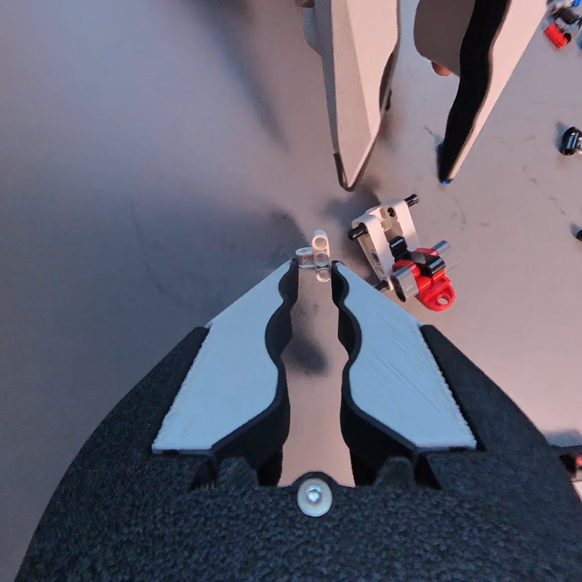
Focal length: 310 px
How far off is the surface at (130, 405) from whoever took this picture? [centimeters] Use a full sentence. Looking through the camera, the surface at (130, 405) is about 7.4 centimeters away.
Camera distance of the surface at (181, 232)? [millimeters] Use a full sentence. The surface at (181, 232) has a depth from the camera of 150 millimeters.
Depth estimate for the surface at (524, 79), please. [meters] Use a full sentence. The surface at (524, 79) has a depth from the camera of 0.181 meters.
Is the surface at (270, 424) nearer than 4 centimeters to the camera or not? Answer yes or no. no
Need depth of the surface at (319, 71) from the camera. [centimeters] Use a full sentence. In camera coordinates, the surface at (319, 71) has a depth of 16.3 centimeters.
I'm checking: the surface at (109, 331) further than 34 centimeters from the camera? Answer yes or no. no
